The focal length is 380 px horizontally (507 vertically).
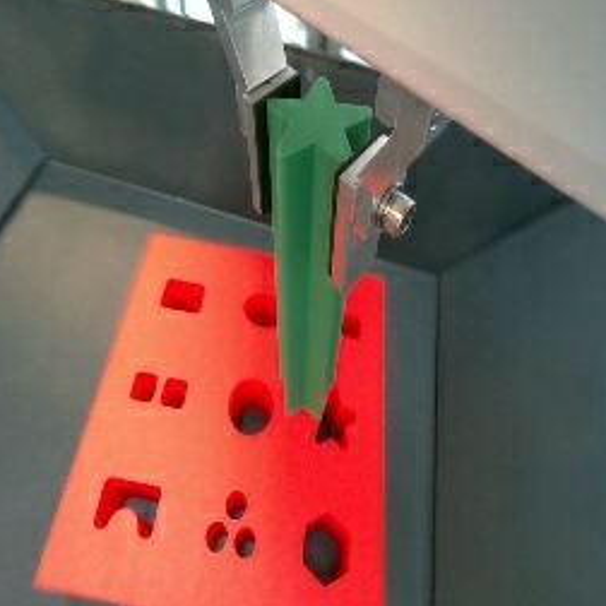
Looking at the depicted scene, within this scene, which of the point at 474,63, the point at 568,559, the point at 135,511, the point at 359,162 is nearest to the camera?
the point at 474,63

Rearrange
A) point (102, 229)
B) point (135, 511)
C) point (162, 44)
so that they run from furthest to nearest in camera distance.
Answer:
point (102, 229) → point (162, 44) → point (135, 511)

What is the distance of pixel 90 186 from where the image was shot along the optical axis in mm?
442

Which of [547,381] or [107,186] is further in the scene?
[107,186]

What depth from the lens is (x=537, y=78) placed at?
0.062m

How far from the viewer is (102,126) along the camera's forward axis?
0.416m

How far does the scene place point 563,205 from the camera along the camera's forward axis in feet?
1.159

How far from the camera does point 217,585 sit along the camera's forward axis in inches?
9.69

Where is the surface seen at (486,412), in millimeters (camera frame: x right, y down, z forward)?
(159, 71, 327)

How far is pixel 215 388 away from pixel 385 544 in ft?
0.564

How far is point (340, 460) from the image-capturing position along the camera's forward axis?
0.947 feet

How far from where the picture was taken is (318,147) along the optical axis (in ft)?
0.404

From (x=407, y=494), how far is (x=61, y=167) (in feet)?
1.574

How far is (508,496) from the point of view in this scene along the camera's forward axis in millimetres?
288

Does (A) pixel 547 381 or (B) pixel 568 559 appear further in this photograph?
(A) pixel 547 381

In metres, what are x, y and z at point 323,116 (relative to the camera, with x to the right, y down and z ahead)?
(0.007, -0.049, 0.132)

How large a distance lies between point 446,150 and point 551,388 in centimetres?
17.6

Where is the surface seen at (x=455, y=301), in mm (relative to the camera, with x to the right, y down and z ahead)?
(161, -1, 400)

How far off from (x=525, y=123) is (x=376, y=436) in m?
0.256

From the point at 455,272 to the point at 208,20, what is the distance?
1.041 ft

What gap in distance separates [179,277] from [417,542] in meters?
0.271

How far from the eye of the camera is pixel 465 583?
28.4cm
